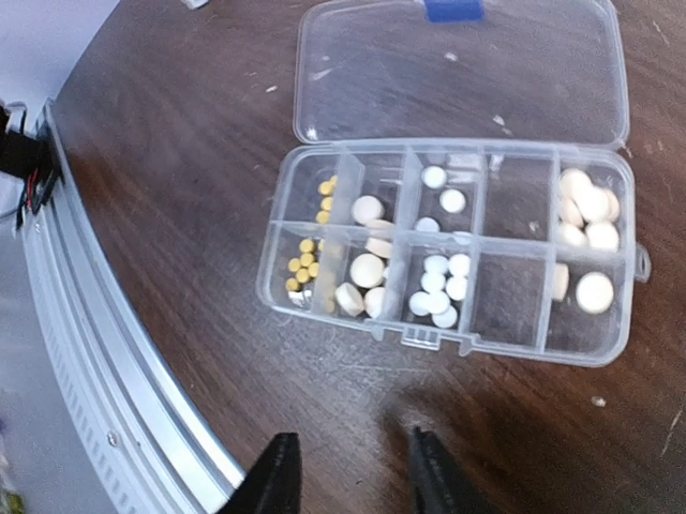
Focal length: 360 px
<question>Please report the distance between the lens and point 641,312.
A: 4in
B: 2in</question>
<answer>A</answer>
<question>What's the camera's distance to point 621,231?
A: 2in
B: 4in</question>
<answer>B</answer>
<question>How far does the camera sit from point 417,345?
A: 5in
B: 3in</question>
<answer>A</answer>
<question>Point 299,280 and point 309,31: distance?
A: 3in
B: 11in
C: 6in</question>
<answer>C</answer>
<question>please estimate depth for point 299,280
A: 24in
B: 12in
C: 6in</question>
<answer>C</answer>
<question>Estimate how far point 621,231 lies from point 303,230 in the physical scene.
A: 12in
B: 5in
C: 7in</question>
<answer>B</answer>
